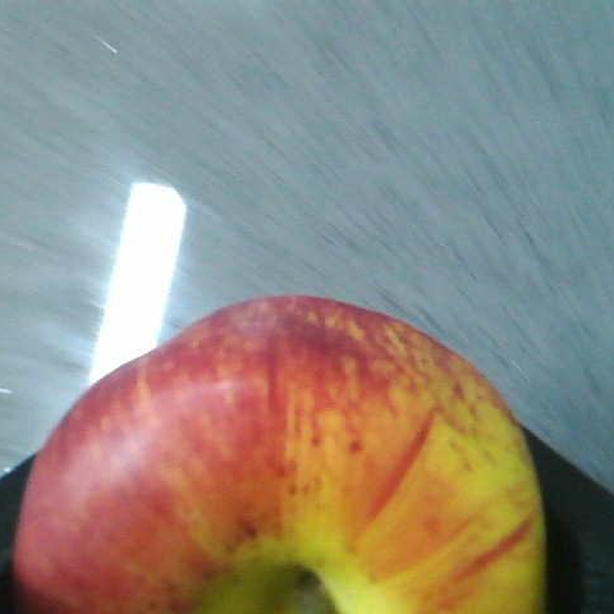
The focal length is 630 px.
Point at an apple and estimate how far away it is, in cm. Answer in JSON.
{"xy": [299, 457], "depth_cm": 6.7}
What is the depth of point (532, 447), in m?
0.090
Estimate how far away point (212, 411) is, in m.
0.068
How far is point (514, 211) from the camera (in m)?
0.262
